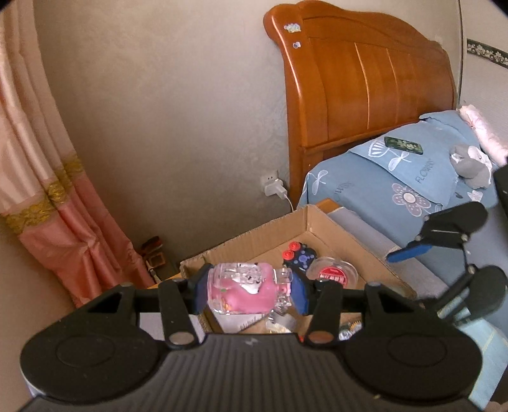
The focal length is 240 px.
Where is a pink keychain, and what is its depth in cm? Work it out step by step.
Location: (238, 288)
Edge pixels: (249, 263), (250, 314)
Apparent span = sqrt((250 - 249)^2 + (314 - 263)^2) = 51 px
Actual span ≈ 2.9 cm
Distance = focal length * actual span / apparent span = 240 * 2.9 / 51 = 13.6 cm
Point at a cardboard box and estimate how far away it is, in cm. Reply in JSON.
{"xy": [309, 226], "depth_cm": 44.0}
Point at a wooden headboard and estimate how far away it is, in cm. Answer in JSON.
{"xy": [362, 74], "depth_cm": 76.9}
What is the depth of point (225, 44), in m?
0.640
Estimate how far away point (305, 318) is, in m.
0.308
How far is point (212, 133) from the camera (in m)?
0.807
